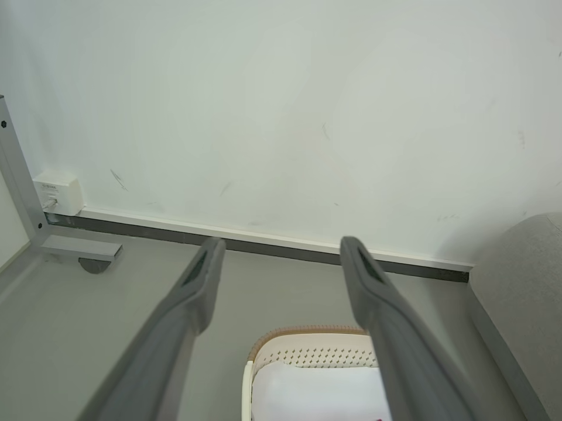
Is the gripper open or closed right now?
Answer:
The gripper is open.
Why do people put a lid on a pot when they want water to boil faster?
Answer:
To keep the heat in.
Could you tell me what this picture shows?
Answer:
Two dark gripper fingers reach over a grey floor towards a cream-coloured basket with something white inside, in front of a scuffed white wall.
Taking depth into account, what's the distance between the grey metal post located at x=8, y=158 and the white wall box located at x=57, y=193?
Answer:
7.2 inches
